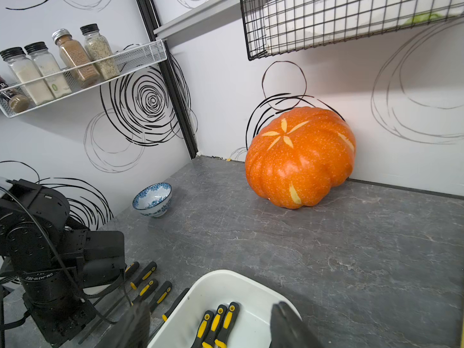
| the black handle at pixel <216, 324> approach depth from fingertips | 14.0 centimetres |
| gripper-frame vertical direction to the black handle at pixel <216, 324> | down |
